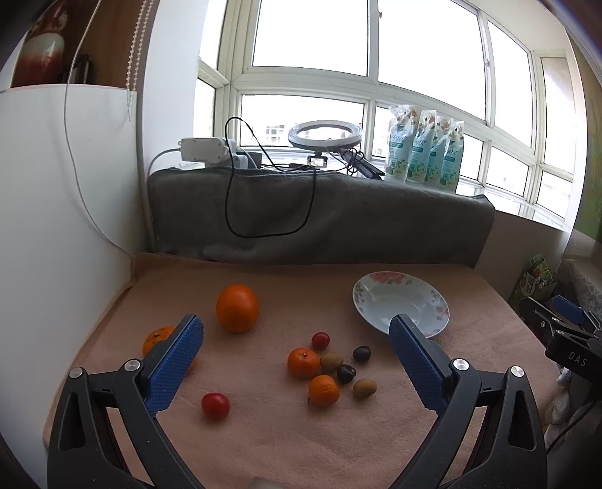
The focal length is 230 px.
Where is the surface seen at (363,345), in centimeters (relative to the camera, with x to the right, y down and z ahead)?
(9.7, 13.9, 30.8)

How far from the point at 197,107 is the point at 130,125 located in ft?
1.816

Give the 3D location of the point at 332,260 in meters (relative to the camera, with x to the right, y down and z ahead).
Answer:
(0.073, 0.021, 0.466)

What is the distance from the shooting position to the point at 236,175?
382mm

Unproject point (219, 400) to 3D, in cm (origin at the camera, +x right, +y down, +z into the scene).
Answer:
(-8.2, 15.9, 19.8)

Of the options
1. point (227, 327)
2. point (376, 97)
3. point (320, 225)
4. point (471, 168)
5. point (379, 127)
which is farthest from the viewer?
point (471, 168)

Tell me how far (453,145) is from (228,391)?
0.810m

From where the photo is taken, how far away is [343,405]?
0.721 feet

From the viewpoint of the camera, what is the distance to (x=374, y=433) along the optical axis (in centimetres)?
18.3

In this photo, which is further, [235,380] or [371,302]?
[371,302]

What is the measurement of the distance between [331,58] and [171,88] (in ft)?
2.880

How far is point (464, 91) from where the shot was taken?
899 millimetres

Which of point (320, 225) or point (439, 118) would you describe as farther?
point (439, 118)

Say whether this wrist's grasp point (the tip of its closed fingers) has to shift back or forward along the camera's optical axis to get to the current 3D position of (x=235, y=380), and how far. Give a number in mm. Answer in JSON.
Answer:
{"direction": "forward", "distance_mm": 114}

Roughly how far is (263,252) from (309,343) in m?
0.202

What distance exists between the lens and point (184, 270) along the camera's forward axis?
0.433 metres

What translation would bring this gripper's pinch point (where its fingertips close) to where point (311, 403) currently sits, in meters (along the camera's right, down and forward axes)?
(0.017, 0.142, 0.092)

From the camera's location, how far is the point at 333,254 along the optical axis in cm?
45.7

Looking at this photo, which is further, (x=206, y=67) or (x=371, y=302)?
(x=206, y=67)

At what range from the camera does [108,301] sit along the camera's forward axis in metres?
0.303

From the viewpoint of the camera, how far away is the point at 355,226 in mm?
430

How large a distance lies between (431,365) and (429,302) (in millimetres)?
363

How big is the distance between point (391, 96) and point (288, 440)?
53.05 inches

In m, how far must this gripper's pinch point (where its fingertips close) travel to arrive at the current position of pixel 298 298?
0.271

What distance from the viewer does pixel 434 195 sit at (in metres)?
0.425

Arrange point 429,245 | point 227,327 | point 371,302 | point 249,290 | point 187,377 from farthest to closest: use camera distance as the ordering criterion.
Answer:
1. point 429,245
2. point 371,302
3. point 249,290
4. point 227,327
5. point 187,377

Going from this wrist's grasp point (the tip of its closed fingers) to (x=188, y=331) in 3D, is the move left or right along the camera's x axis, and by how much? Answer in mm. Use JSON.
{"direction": "left", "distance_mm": 49}
